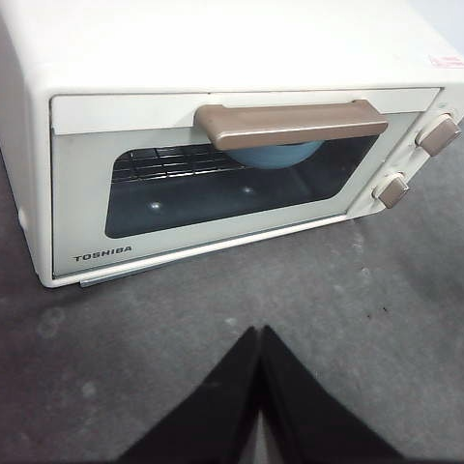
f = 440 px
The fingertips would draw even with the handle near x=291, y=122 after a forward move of 0.164 m.
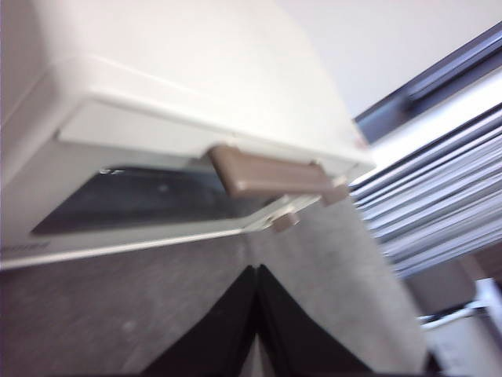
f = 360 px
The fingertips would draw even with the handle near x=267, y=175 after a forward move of 0.089 m.
